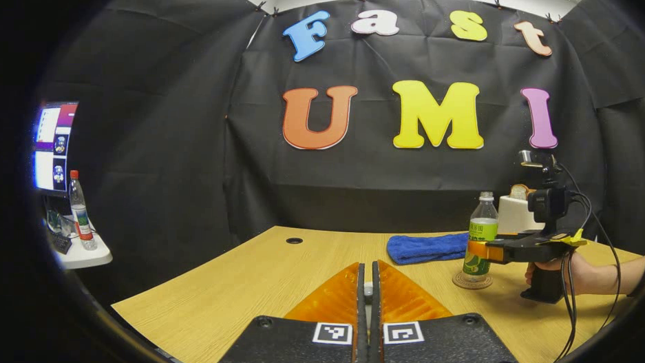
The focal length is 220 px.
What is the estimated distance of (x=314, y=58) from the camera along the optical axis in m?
0.870

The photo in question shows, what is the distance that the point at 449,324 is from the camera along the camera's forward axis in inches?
2.24

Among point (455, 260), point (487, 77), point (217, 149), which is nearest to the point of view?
point (455, 260)

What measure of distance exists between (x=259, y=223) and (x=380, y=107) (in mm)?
726

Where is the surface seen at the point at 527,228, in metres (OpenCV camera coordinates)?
(0.548, 0.160, 0.392)

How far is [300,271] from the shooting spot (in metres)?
0.464

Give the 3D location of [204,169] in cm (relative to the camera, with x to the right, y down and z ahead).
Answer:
(-49.7, -5.2, 82.6)

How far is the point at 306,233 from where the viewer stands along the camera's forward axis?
30.31 inches

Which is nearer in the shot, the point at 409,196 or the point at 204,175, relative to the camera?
the point at 409,196

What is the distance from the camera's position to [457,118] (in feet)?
2.146

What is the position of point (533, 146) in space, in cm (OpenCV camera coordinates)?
(76.1, -14.2, 51.5)

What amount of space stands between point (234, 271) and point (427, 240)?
507mm

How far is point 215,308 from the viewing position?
0.282 meters

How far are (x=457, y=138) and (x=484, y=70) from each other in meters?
0.390

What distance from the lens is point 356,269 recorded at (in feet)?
0.458

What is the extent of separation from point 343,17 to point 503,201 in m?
1.193

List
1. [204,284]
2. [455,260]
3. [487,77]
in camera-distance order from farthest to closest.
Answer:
[487,77]
[455,260]
[204,284]

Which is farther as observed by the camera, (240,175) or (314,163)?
(240,175)

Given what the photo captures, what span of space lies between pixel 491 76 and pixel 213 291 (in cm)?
117.1

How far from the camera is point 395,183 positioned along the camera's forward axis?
28.44 inches

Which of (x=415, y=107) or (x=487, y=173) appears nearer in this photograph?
(x=487, y=173)

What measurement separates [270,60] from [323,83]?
0.356 metres

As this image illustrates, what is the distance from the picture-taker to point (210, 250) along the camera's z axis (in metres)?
0.802
